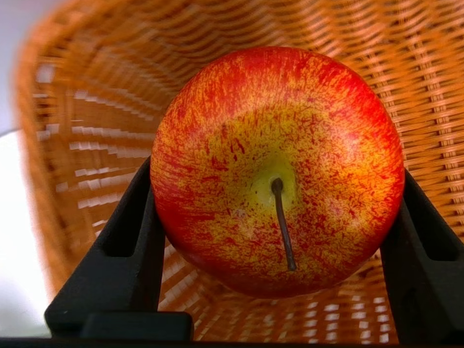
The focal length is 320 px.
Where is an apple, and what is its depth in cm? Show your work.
Pixel: (277, 159)
Edge pixels: (211, 273), (345, 66)
Size in pixels = sqrt((345 - 211)^2 + (273 - 66)^2) = 247 px
True size: about 6.6 cm
Distance = focal length * true size / size in pixels = 320 * 6.6 / 247 = 8.6 cm
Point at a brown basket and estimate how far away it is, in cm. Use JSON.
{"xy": [449, 52], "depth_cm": 15.4}
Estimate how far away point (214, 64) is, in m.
0.084
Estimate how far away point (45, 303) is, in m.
0.253
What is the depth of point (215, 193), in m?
0.082
